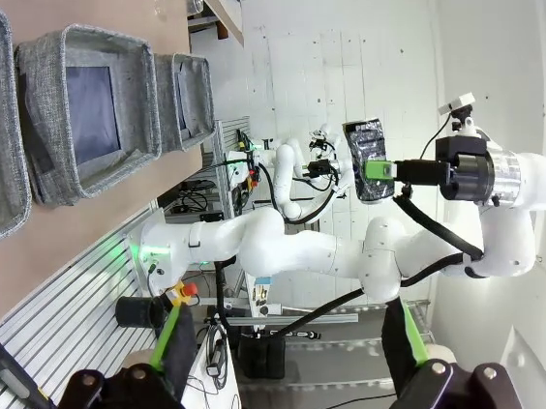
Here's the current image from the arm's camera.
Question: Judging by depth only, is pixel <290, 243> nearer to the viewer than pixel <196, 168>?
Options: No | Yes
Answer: Yes

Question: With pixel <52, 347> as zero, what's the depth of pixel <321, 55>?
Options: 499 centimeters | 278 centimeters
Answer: 278 centimeters

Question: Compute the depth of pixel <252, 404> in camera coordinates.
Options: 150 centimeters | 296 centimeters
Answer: 296 centimeters

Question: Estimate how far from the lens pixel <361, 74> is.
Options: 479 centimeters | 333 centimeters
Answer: 333 centimeters

